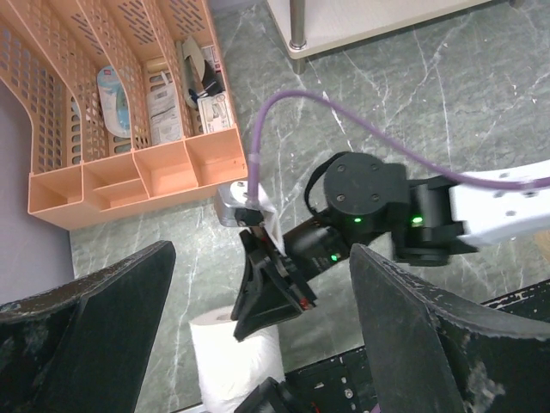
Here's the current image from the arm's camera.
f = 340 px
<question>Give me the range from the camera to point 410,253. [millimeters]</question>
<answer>From the viewpoint of this photo, point 410,253 is 318mm away.</answer>
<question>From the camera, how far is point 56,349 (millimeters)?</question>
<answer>The camera sees point 56,349 at a depth of 71mm.</answer>
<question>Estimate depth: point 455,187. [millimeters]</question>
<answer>Relative to the camera, point 455,187 sits at a depth of 290mm.</answer>
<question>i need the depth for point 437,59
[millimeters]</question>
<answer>Point 437,59 appears at a camera distance of 637mm.</answer>
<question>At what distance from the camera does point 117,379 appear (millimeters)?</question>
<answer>From the lens, point 117,379 is about 98mm away.</answer>
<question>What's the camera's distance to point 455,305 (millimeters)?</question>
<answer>The depth of point 455,305 is 80mm.</answer>
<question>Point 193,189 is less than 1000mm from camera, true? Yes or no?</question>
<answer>yes</answer>
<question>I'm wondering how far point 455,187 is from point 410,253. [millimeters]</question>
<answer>From point 410,253 to point 455,187 it is 73mm.</answer>
